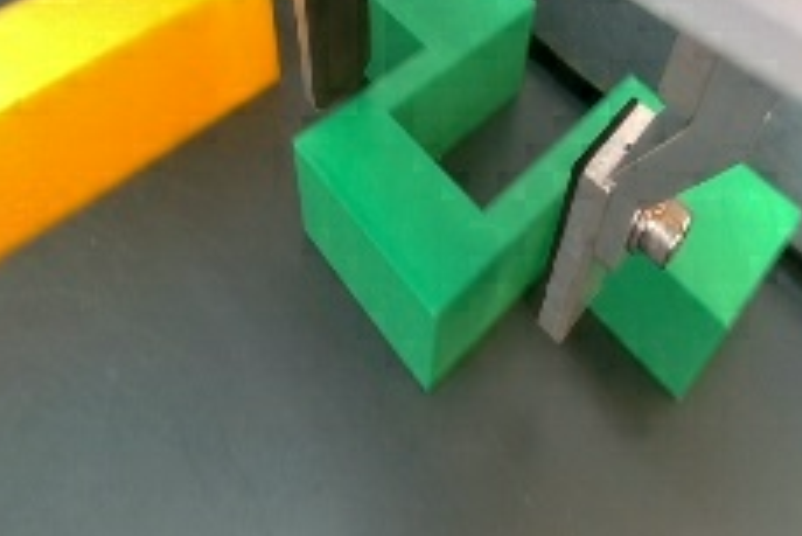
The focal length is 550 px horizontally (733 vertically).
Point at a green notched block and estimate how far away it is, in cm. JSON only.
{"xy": [432, 271], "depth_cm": 14.0}
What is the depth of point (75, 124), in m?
0.170
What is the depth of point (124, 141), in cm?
18.5
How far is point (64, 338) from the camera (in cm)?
16.2
